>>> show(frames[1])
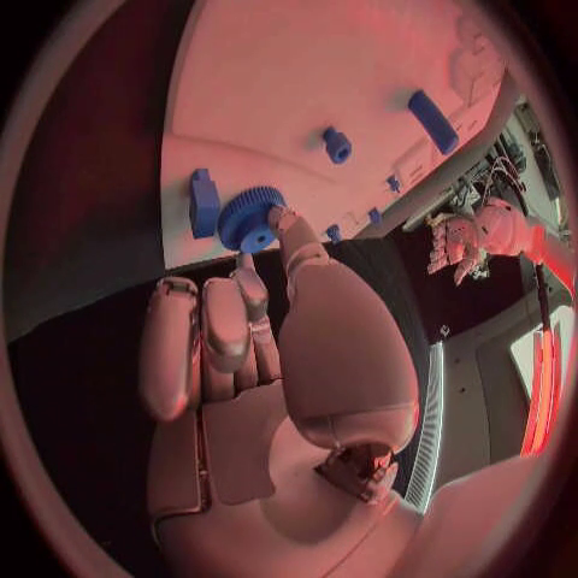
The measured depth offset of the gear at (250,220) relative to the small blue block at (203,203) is 4.4 cm.
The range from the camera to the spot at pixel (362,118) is 7.6 cm.
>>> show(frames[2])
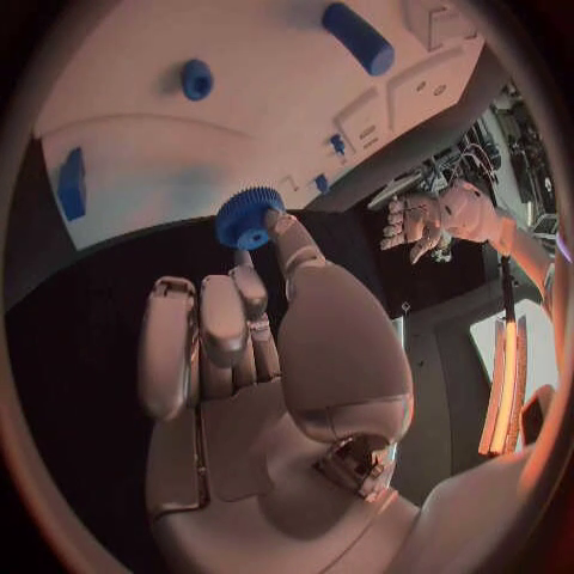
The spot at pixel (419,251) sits 23.1 cm from the camera.
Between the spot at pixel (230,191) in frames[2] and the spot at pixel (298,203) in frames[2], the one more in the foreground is the spot at pixel (230,191) in frames[2].
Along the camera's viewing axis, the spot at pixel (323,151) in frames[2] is 18.0 cm out.
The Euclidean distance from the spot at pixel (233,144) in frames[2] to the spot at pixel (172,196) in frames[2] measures 6.7 cm.
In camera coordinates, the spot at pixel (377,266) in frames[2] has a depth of 233.4 cm.
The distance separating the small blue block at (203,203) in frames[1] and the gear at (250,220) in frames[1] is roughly 4.7 cm.
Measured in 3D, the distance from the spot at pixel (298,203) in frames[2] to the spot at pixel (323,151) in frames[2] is 14.4 cm.
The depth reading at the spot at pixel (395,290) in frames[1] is 141.3 cm.
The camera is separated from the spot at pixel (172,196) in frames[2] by 11.6 cm.
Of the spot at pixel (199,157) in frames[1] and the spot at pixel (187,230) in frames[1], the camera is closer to the spot at pixel (199,157) in frames[1].
